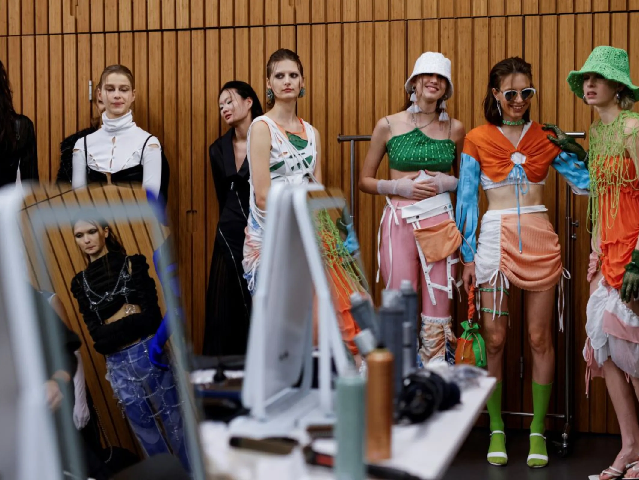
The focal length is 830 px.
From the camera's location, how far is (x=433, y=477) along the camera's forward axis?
1506mm

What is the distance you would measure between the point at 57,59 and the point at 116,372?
4.30 m

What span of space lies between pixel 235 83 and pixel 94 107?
1.08m

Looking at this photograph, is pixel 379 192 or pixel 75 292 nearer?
pixel 75 292

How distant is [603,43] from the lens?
14.8 feet

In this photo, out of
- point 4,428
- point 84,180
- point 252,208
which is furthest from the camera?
point 84,180

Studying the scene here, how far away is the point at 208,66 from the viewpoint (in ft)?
16.5

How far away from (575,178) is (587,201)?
649 millimetres

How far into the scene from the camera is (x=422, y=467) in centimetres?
156

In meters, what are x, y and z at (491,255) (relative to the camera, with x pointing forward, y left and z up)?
(3.95, -0.82, -0.07)

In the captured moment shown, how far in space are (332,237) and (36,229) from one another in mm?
909

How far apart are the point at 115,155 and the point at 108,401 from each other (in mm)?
3460

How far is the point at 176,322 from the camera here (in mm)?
1436

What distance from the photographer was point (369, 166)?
418 cm

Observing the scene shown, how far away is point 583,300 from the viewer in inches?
181

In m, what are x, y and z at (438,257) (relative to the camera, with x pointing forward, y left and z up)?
(3.94, -0.57, -0.08)

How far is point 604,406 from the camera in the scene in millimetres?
4577

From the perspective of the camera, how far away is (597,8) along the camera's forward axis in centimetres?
453

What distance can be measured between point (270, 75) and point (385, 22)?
4.05ft

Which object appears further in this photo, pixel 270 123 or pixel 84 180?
pixel 84 180

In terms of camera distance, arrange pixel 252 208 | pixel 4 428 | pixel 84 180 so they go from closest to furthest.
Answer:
1. pixel 4 428
2. pixel 252 208
3. pixel 84 180

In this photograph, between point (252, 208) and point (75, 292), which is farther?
point (252, 208)

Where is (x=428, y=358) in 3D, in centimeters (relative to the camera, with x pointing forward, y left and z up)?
(397, -52, -57)
